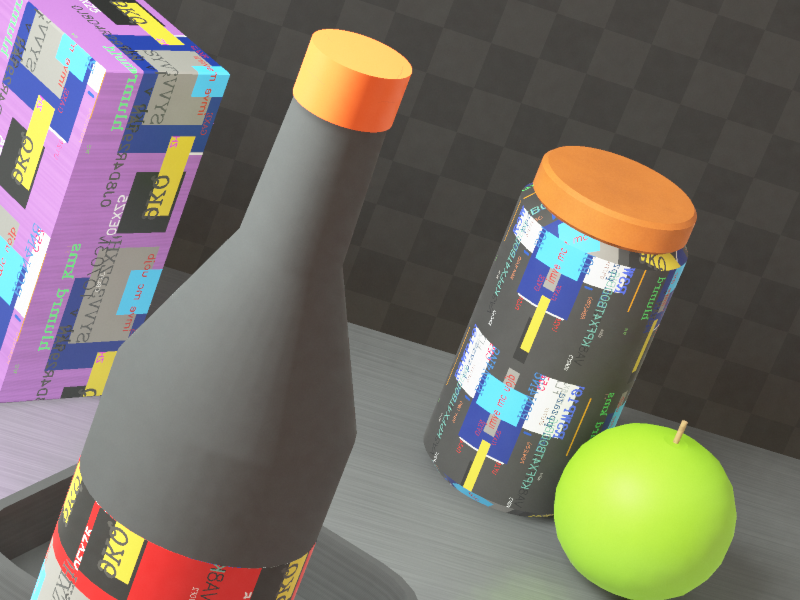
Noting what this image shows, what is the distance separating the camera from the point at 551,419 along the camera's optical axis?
1236mm

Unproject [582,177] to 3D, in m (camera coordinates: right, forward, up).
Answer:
(0.077, 1.222, 0.052)

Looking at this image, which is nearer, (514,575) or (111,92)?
(111,92)

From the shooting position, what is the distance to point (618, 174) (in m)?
1.240

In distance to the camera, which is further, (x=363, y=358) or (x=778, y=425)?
(x=778, y=425)

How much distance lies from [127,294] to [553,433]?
0.192 metres

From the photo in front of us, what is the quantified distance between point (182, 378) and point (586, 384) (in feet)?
1.392

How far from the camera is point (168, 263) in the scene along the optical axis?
143.1 centimetres

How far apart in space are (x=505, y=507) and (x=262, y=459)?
17.16 inches

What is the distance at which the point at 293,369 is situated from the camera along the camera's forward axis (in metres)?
0.831

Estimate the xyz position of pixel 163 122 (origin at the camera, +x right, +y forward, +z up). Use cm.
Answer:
(-9.5, 116.5, 7.2)

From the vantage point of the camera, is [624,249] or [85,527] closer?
[85,527]

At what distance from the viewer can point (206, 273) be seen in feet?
2.756

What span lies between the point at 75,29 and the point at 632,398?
42.9 centimetres

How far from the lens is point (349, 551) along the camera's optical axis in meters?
1.121

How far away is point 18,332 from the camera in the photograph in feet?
3.870

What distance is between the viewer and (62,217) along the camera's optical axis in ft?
3.802

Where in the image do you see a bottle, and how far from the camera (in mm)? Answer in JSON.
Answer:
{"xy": [239, 375], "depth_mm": 828}
